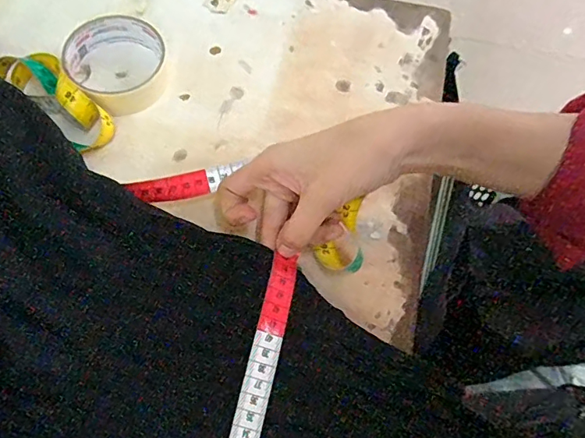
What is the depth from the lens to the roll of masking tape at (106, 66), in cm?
39.2
